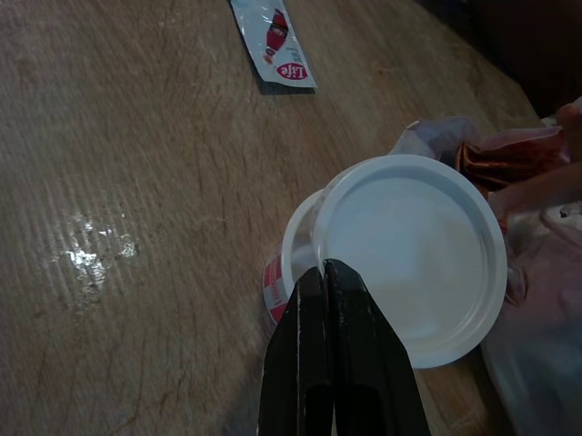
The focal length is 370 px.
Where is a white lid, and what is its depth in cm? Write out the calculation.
Location: (401, 217)
Opposite edges: (349, 171), (489, 328)
Span in the image = √((489 - 349)² + (328 - 171)²) = 210 px
Physical span ≈ 6.8 cm
Distance = focal length × physical span / span in the image = 370 × 6.8 / 210 = 12.0 cm
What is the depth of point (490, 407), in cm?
20.5
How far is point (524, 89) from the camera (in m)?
0.376
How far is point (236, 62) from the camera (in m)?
0.223
